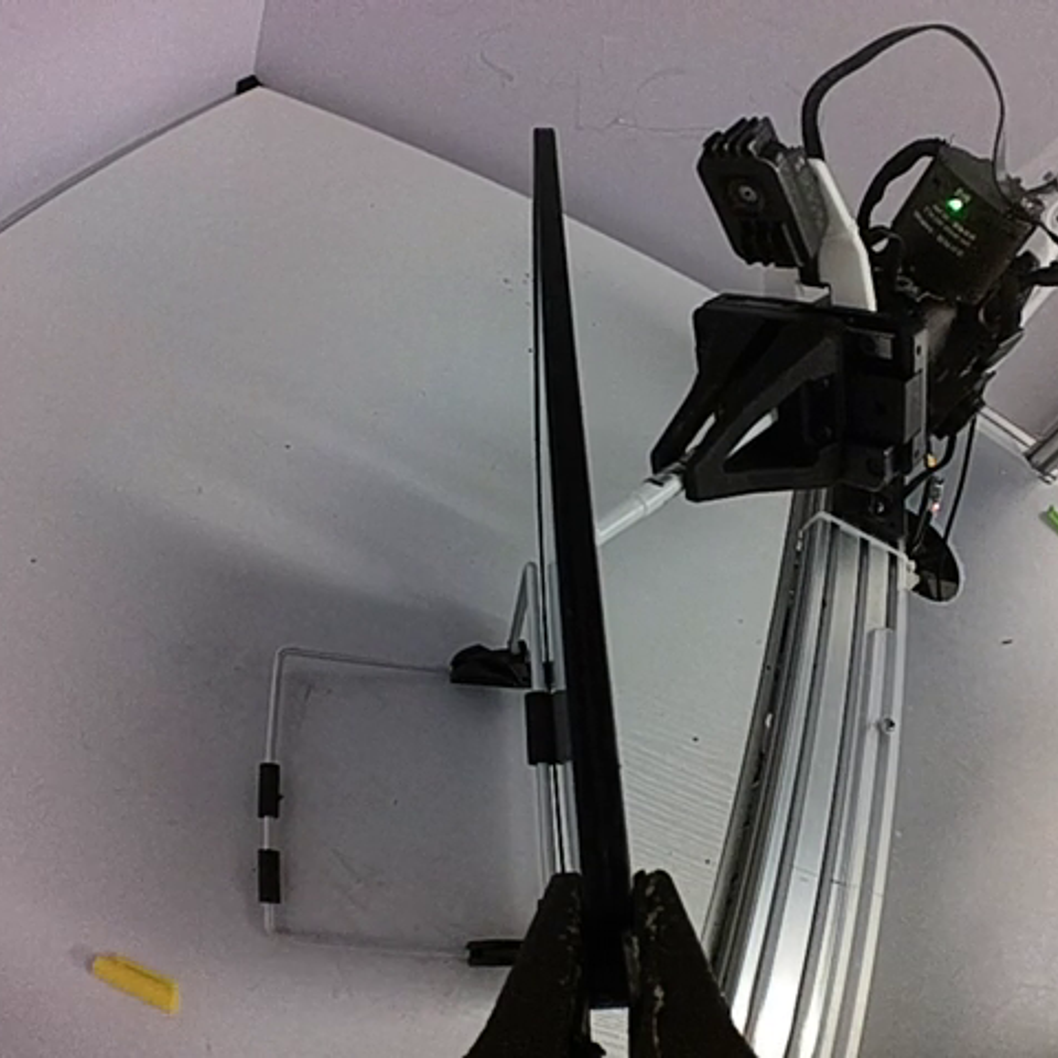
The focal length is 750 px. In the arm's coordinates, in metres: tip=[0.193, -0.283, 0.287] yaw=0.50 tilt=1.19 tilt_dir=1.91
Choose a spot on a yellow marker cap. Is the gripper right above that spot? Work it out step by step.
Yellow marker cap: at (115, 970)
Where the gripper would land: (401, 993)
Offset right in the image ≈ -0.136 m
Offset up in the image ≈ -0.020 m (as if seen from straight overhead; perspective puts the point's pixel above the landing spot)
Image right, in the arm's axes = (cos(yaw), sin(yaw)) = (cos(0.50), sin(0.50)) = (0.878, 0.479)
Image up, in the arm's axes = (-sin(yaw), cos(yaw)) = (-0.479, 0.878)
Move = offset right × image right + offset up × image up = -0.136 × (0.878, 0.479) + (-0.020) × (-0.479, 0.878) = (-0.110, -0.083) m
Target = tip + move = (0.193, -0.283) + (-0.110, -0.083) = (0.083, -0.366) m
Distance to move = √((-0.110)² + (-0.083)²) = 0.138 m
Lined up (within 0.02 m)? 0.138 ≥ 0.02, so no
